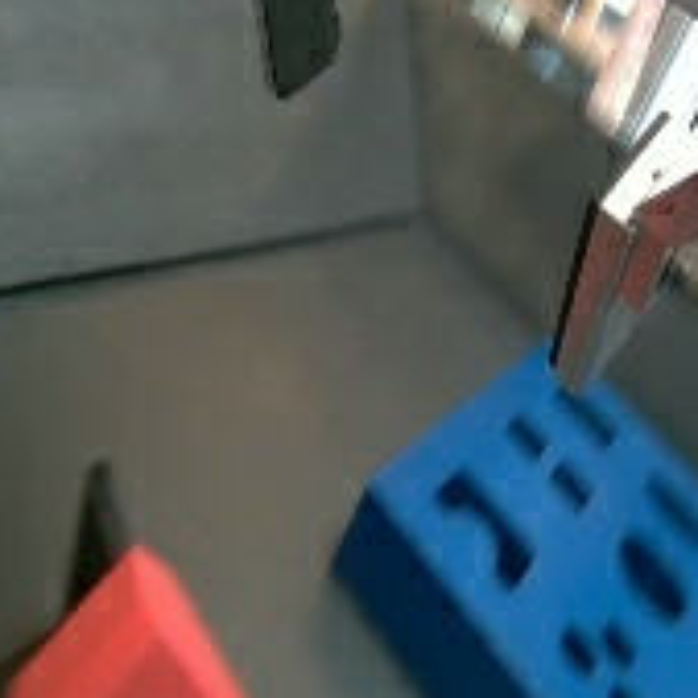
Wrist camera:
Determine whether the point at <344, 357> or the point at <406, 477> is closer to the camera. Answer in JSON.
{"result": "point at <406, 477>"}

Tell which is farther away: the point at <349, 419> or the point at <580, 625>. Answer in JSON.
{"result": "point at <349, 419>"}

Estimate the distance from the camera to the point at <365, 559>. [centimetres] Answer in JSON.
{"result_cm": 31.5}

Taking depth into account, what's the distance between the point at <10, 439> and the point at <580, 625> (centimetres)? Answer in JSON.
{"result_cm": 27.1}

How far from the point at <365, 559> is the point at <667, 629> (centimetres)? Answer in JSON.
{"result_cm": 16.0}

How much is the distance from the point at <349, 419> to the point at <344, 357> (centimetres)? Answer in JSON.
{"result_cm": 4.7}

